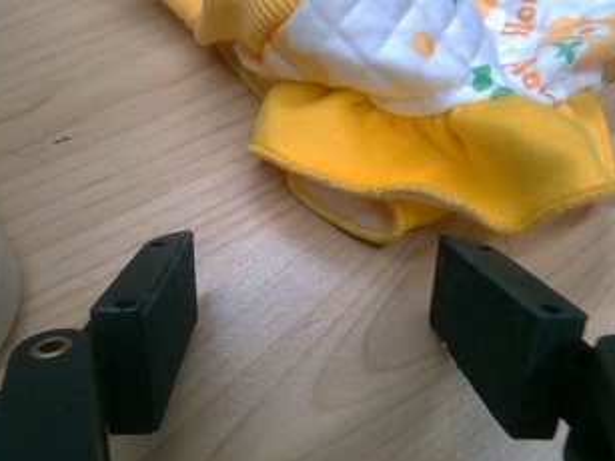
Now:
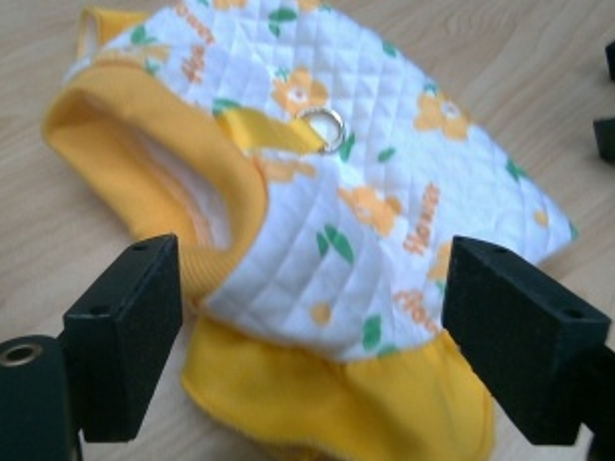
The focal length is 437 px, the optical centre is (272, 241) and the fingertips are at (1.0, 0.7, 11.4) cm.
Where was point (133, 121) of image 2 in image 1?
out of view
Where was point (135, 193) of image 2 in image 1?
out of view
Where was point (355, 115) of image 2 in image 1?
out of view
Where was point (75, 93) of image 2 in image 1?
out of view
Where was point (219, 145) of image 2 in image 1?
out of view
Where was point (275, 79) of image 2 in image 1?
out of view
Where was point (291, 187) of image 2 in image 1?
out of view
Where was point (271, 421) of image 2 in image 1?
[367, 171]
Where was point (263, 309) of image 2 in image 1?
[357, 28]
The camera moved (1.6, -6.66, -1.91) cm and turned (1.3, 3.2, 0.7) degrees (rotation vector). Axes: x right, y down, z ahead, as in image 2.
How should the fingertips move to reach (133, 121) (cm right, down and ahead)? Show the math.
Match in image 1: out of view, so can't triangulate
Estimated depth ~ 16.1 cm
Right of the camera = (x - centre x) * depth / focal length = (133 - 272) * 16.1 / 437 = -5.1 cm
Down from the camera = (y - centre y) * depth / focal length = (121 - 241) * 16.1 / 437 = -4.4 cm
Offset = (right, down, depth) - fingertips = (-5.1, -4.4, 16.1) - (1.0, 0.7, 11.4) = (-6.1, -5.1, 4.7) cm
Is that point where the fingertips would close? no
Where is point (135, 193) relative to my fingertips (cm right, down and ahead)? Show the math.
Match in image 1: out of view, so can't triangulate
Estimated depth ~ 16.5 cm
Right of the camera = (x - centre x) * depth / focal length = (135 - 272) * 16.5 / 437 = -5.2 cm
Down from the camera = (y - centre y) * depth / focal length = (193 - 241) * 16.5 / 437 = -1.8 cm
Offset = (right, down, depth) - fingertips = (-5.2, -1.8, 16.5) - (1.0, 0.7, 11.4) = (-6.2, -2.5, 5.1) cm
Is that point where the fingertips would close? no
